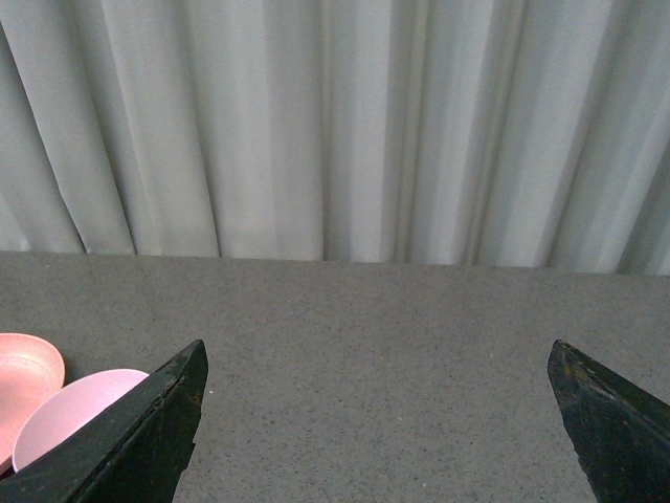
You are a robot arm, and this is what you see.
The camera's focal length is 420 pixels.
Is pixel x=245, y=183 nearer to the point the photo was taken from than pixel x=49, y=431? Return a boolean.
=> false
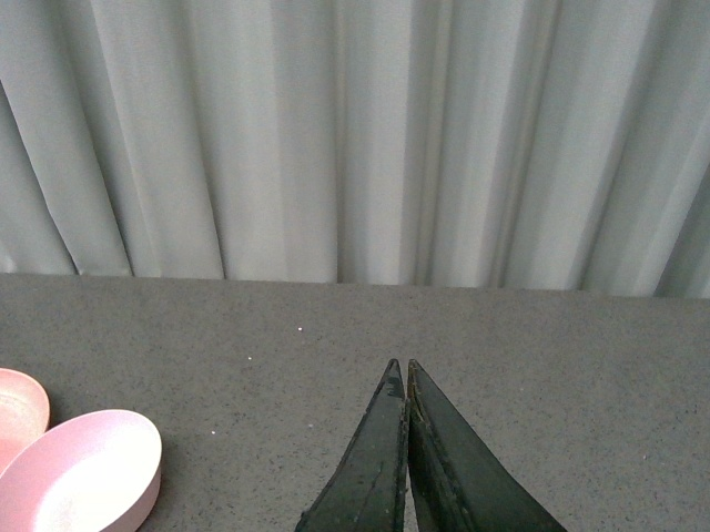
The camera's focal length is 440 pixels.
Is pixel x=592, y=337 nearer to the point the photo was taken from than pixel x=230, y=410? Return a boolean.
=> false
